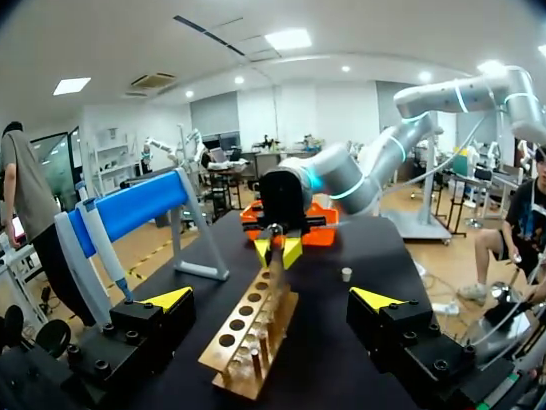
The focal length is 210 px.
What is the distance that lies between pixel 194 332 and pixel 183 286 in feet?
0.507

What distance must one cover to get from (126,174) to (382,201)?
5.260 metres

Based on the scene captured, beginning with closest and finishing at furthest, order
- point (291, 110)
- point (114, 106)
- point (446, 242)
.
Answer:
point (446, 242) < point (114, 106) < point (291, 110)

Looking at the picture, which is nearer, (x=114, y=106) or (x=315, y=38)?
(x=315, y=38)

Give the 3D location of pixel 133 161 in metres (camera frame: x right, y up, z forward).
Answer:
(-3.273, 1.059, 4.158)

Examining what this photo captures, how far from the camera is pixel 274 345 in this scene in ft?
0.937

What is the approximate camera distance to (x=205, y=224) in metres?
0.461

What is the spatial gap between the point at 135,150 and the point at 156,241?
10.116 ft

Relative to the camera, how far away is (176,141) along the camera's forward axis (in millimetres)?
5483

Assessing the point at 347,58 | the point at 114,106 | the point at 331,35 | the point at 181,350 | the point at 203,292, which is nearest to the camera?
the point at 181,350

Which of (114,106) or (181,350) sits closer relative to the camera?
(181,350)

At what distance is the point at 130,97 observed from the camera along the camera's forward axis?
3.425 metres

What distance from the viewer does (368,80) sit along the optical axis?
4.244 m

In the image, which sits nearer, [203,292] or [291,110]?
[203,292]

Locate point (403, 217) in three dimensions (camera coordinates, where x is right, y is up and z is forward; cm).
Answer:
(162.5, -14.2, 228.9)

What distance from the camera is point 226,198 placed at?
10.452 feet

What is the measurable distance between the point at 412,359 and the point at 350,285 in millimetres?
424

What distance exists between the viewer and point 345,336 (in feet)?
0.982

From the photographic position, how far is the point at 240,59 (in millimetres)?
3186

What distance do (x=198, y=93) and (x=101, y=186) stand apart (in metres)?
3.371

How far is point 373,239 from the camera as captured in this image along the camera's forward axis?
610 mm

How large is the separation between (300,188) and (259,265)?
282 millimetres

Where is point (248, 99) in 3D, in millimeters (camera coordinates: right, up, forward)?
(-653, 2880, 5261)
